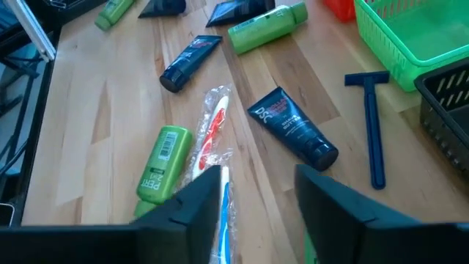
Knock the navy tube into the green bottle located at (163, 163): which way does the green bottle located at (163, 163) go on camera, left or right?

Left.

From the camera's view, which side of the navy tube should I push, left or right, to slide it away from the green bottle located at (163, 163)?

Left.

